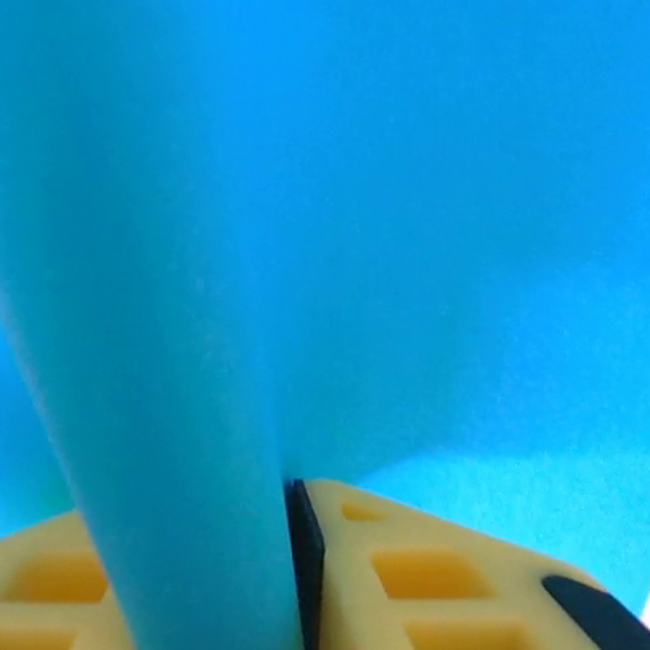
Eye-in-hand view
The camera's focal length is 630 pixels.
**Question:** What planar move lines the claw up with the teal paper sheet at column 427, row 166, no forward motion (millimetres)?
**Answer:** right: 22; up: 50

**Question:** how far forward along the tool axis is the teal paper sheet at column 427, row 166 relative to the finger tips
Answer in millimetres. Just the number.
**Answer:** 7

